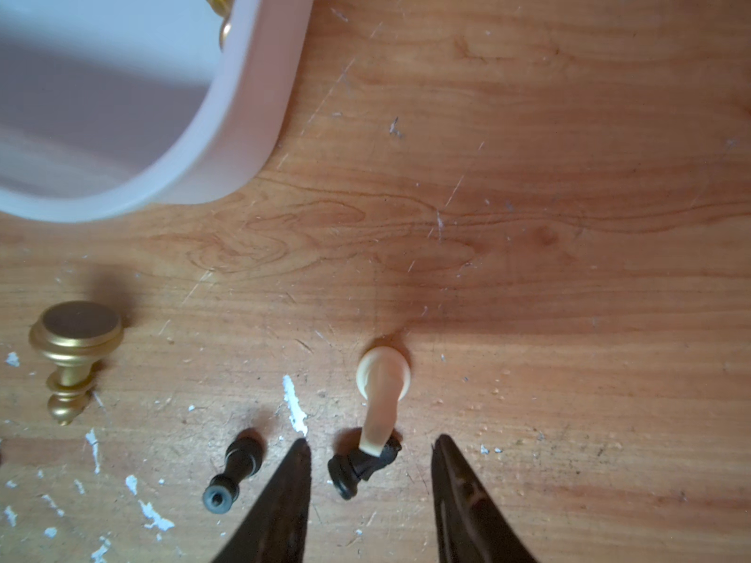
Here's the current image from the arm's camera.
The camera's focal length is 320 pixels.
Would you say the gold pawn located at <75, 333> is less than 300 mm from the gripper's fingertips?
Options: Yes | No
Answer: Yes
